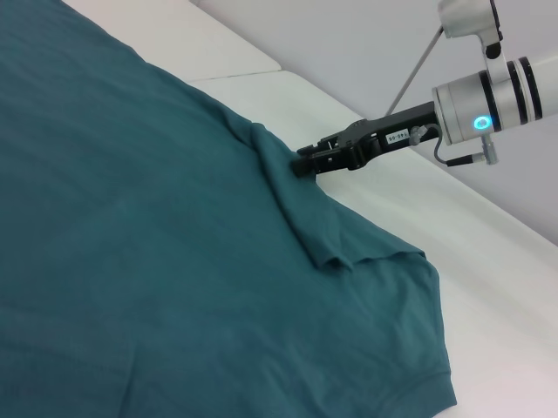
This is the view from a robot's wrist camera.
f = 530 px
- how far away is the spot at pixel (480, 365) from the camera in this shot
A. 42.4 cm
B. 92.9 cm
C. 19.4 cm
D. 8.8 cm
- A
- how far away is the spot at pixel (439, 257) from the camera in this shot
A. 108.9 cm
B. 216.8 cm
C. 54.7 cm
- C
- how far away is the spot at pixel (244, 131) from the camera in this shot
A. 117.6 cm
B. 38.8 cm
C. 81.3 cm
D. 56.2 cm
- D
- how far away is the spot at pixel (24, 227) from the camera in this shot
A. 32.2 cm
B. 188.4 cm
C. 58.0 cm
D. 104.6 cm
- A
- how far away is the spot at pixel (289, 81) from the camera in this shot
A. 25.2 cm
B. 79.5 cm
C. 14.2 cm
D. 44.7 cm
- B
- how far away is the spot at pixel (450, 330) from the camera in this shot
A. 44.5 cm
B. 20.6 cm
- A
